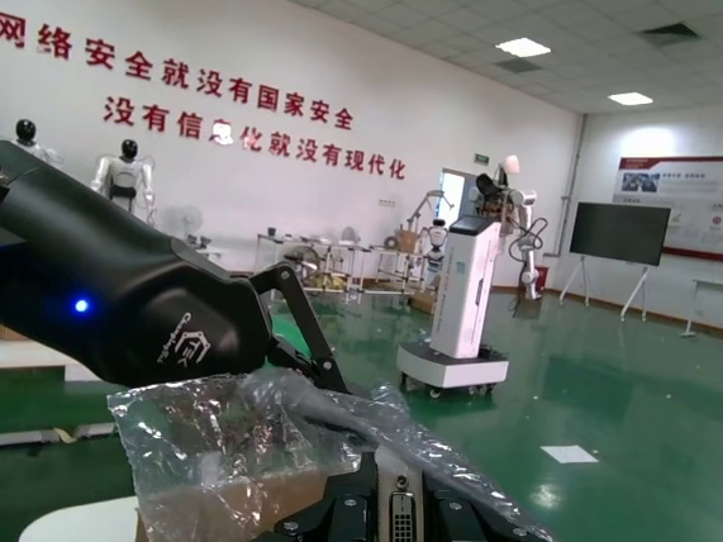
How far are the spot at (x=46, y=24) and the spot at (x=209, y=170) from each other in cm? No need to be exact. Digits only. 212
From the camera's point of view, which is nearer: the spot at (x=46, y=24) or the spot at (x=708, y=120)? spot at (x=46, y=24)
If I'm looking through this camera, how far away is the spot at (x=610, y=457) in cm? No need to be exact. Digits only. 273
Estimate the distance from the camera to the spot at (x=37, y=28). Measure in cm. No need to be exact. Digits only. 516
